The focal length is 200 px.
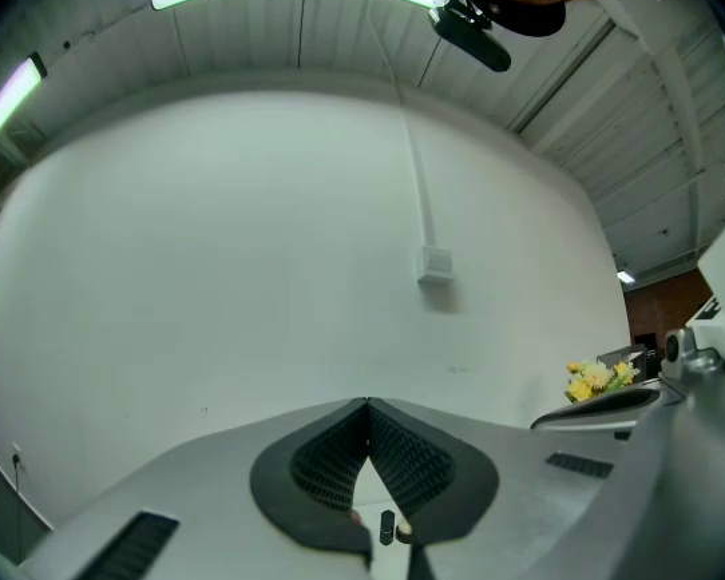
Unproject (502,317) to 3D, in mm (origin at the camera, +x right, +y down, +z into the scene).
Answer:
(426, 80, 536)

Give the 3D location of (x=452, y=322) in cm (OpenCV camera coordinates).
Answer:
(23.6, 8.5, 49.4)

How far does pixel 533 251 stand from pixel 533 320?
11.82 inches

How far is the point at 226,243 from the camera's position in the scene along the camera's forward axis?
44.0cm

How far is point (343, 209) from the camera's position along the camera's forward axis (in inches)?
20.89

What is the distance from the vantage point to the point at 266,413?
0.352m

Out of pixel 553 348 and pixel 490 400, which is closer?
pixel 490 400

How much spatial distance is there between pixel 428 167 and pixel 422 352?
2.126 ft

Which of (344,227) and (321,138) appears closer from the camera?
(344,227)

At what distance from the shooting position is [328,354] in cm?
41.4

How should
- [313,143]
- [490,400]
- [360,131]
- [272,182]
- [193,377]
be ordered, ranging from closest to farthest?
1. [193,377]
2. [490,400]
3. [272,182]
4. [313,143]
5. [360,131]

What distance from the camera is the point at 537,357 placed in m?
0.527

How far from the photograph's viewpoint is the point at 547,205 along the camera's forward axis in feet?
2.762

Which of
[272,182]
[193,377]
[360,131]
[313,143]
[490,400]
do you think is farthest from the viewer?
[360,131]

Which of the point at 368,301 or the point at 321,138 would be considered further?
the point at 321,138

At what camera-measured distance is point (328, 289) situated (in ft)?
1.499

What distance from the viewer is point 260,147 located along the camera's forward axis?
21.67 inches

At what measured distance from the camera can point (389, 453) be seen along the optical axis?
0.073 meters

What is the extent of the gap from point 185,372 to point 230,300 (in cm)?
19.3

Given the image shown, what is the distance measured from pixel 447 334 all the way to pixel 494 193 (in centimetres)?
67.0

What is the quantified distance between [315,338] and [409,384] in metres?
0.238

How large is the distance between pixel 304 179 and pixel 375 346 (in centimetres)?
50.0

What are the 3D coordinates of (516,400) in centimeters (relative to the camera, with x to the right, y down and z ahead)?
(46.5, 32.9, 46.6)
